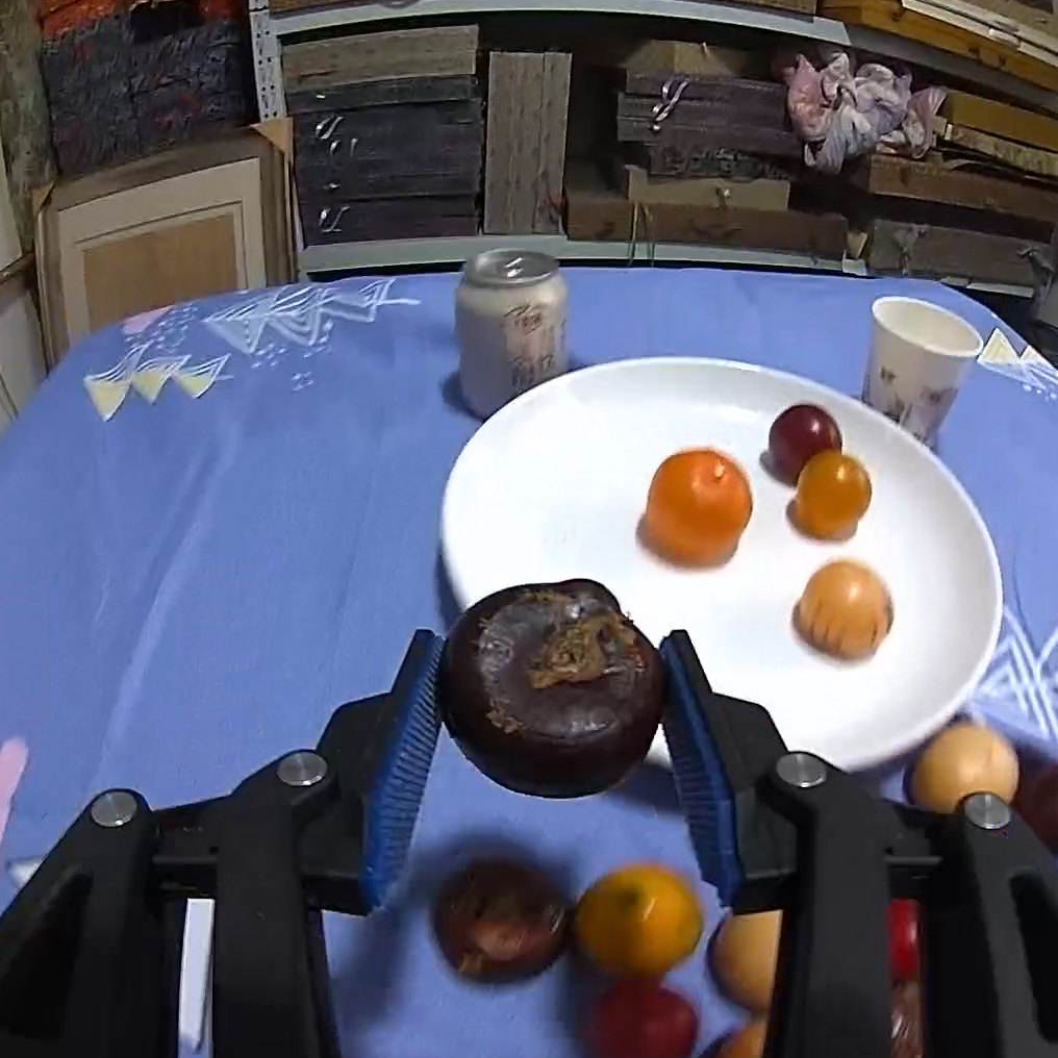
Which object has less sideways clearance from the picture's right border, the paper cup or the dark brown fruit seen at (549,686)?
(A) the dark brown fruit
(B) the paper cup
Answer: (B) the paper cup
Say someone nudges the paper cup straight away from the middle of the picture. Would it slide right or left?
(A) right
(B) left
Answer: (A) right
